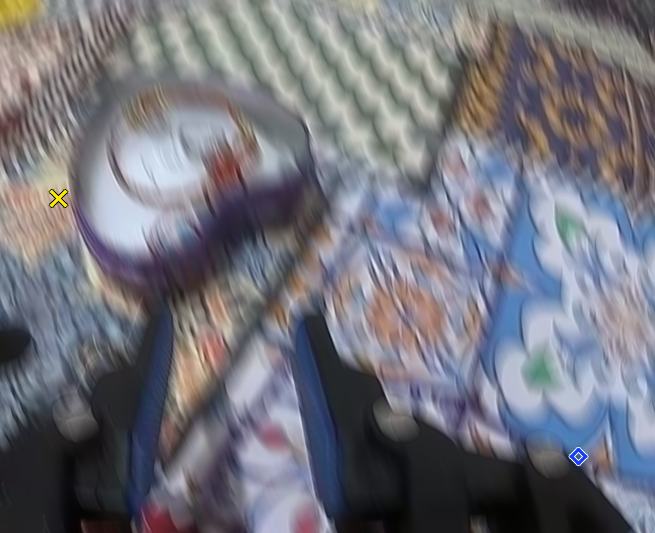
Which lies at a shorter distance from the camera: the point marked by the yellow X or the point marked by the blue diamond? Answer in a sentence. The nearer to the camera, of the point marked by the yellow X and the point marked by the blue diamond, is the point marked by the blue diamond.
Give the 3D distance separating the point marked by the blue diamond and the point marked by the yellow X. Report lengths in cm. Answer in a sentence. The distance from the point marked by the blue diamond to the point marked by the yellow X is 25.8 centimetres.
